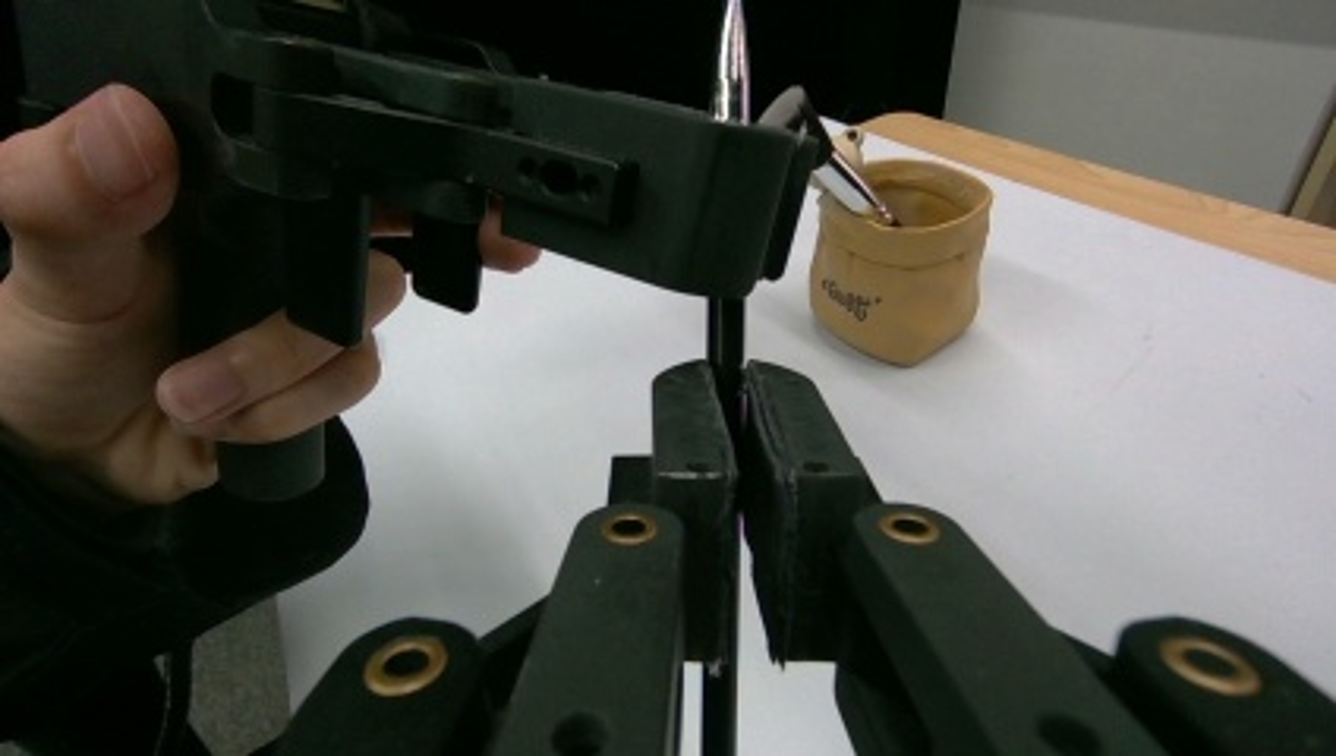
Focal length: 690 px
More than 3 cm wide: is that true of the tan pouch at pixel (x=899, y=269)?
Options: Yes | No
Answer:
Yes
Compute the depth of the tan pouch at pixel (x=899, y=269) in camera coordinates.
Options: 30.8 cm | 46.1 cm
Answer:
30.8 cm
